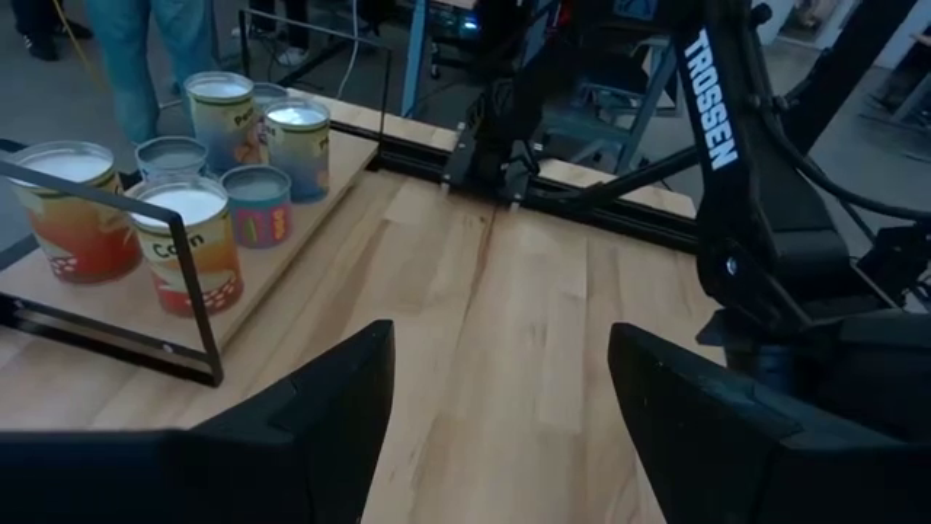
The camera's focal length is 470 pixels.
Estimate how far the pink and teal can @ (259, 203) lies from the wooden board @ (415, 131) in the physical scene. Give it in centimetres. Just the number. 42.7
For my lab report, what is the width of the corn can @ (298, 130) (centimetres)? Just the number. 6.0
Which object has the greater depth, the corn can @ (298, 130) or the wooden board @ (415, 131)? wooden board
